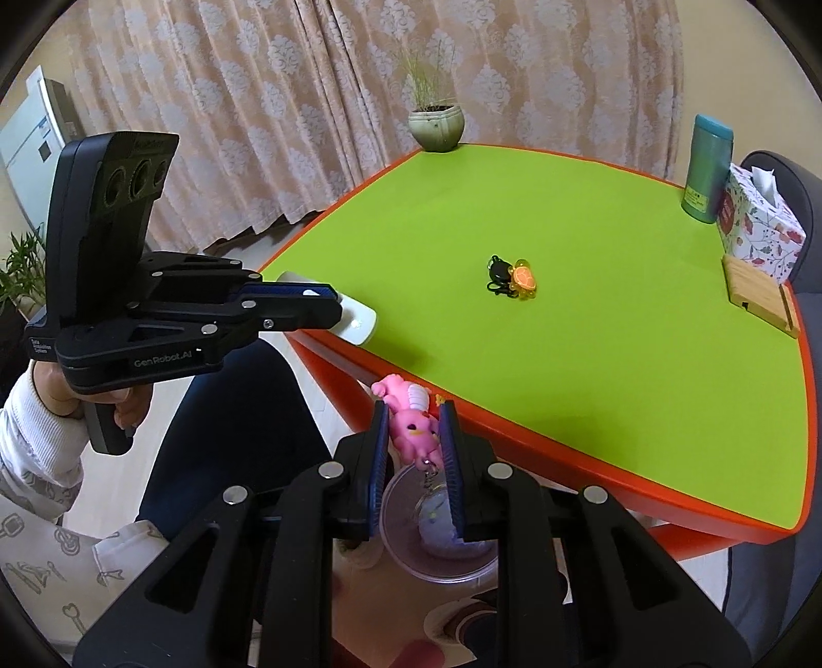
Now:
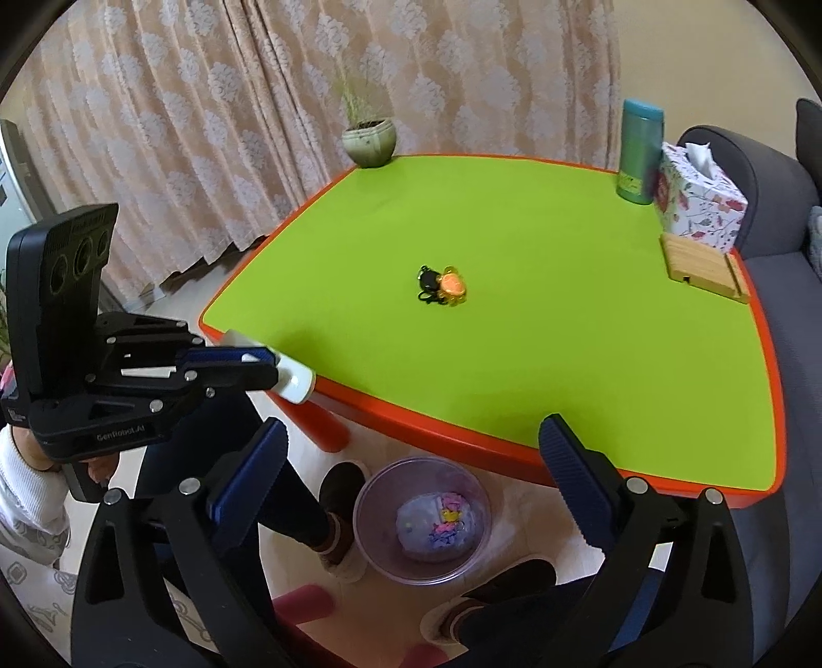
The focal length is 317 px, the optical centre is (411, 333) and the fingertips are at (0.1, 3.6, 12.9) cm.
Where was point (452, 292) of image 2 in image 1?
[524, 286]
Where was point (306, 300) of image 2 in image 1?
[366, 275]
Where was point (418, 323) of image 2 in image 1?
[484, 313]
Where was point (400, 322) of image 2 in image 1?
[466, 309]
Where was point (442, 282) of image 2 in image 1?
[513, 274]
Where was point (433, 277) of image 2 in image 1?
[504, 268]
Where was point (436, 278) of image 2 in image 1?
[508, 269]
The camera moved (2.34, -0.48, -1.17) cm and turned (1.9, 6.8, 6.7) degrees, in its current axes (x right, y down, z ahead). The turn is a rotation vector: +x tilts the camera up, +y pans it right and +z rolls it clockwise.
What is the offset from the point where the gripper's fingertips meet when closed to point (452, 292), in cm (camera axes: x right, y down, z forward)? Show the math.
In image 1: (524, 286)
Lens distortion: too large to triangulate
Depth ≈ 28.8 cm
Right of the camera = (x - centre x) × depth / focal length = (452 - 411) × 28.8 / 317 = 3.7 cm
Down from the camera = (y - centre y) × depth / focal length = (292 - 333) × 28.8 / 317 = -3.7 cm
Offset = (right, down, depth) - fingertips = (3.7, -3.7, 28.8) - (0.1, 3.6, 12.9) = (3.6, -7.3, 15.9) cm
Between the fingers? no
